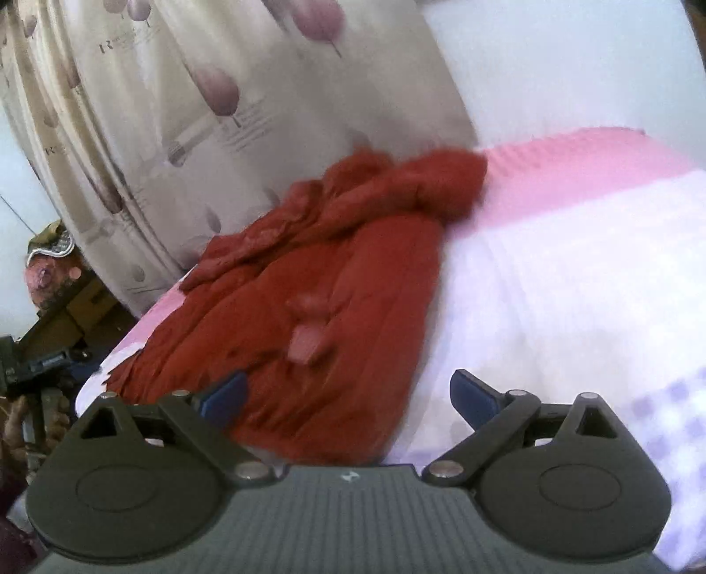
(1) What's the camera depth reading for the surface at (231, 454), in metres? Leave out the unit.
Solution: 0.061
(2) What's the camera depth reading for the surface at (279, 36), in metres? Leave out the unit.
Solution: 0.499
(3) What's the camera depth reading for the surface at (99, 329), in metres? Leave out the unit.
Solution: 1.011
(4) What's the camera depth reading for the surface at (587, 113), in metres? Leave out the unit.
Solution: 0.455
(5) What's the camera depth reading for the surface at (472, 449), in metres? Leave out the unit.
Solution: 0.062
